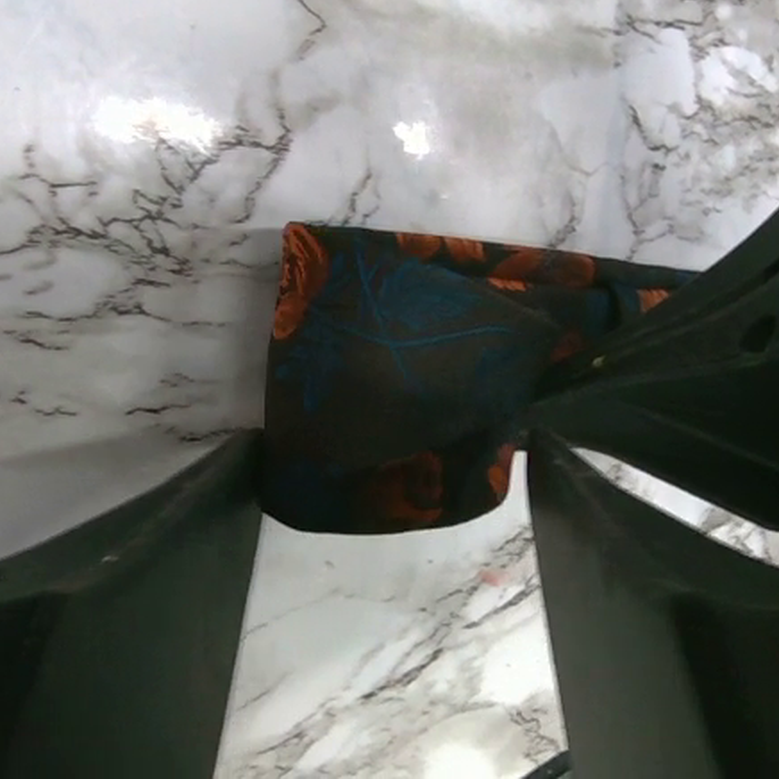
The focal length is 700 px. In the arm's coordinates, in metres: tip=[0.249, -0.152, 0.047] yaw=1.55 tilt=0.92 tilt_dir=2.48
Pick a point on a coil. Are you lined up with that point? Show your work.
Coil: at (392, 377)
Where the gripper would land if lowered straight down: (361, 433)
Gap right in the image: about 0.008 m
Gap up in the image: about 0.012 m
Image right, in the arm's axes = (cos(yaw), sin(yaw)) = (cos(1.55), sin(1.55)) = (0.021, 1.000)
Image up, in the arm's axes = (-sin(yaw), cos(yaw)) = (-1.000, 0.021)
Move = gap right * image right + gap up * image up = 0.008 * (0.021, 1.000) + 0.012 * (-1.000, 0.021) = (-0.012, 0.008) m
Target = tip + move = (0.249, -0.152) + (-0.012, 0.008) = (0.237, -0.144) m
Distance to move = sqrt((-0.012)^2 + 0.008^2) = 0.014 m
Lined up (within 0.02 m)? 0.014 < 0.02, so yes
